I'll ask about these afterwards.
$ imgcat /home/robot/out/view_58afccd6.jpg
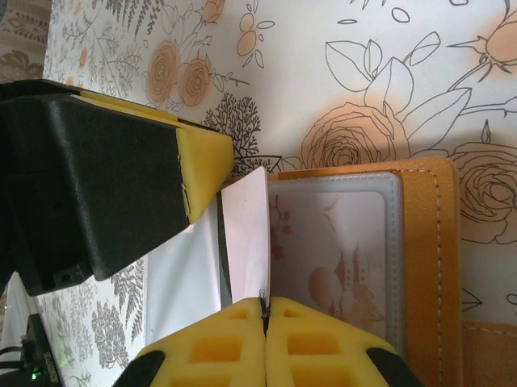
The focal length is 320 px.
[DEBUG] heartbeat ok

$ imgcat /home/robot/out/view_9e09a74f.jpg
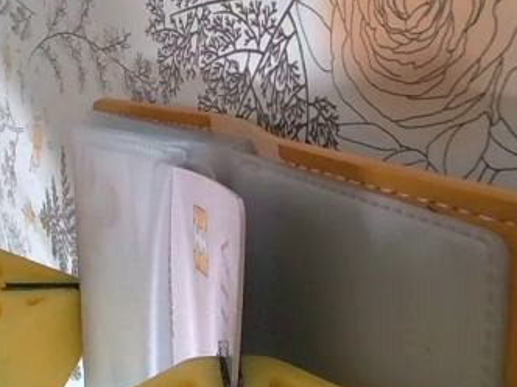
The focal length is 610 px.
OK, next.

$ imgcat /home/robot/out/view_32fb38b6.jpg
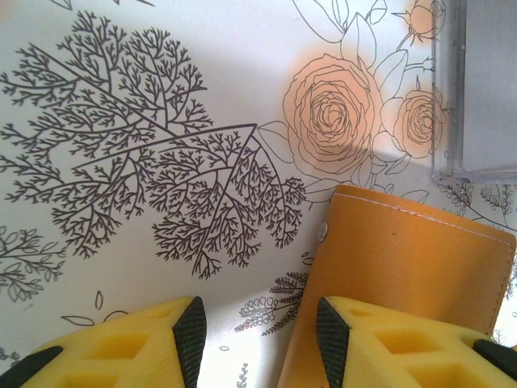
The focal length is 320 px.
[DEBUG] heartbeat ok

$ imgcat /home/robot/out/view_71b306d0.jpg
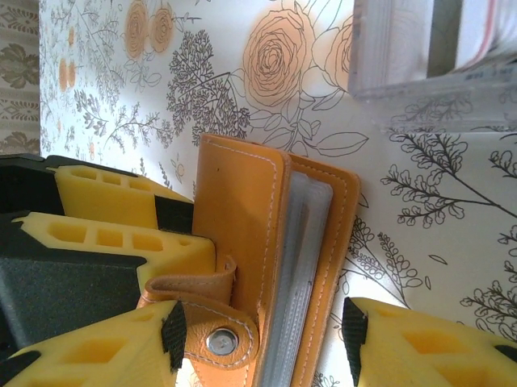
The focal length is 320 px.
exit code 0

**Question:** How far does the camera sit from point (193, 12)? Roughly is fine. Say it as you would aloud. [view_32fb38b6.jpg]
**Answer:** eight centimetres

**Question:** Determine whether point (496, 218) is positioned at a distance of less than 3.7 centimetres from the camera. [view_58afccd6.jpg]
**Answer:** no

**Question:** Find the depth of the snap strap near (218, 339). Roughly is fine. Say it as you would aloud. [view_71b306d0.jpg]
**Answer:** nine centimetres

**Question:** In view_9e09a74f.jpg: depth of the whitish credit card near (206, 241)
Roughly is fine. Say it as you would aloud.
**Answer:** eleven centimetres

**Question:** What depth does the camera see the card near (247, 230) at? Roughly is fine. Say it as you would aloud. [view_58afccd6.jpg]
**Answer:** eleven centimetres

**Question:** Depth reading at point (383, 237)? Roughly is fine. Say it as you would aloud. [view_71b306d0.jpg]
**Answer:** ten centimetres

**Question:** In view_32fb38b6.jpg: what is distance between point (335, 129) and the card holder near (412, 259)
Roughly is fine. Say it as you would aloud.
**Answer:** five centimetres

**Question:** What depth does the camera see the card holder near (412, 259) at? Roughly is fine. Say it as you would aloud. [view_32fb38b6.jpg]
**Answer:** nine centimetres

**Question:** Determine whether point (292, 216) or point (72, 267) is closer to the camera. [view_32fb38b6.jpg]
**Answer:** point (72, 267)

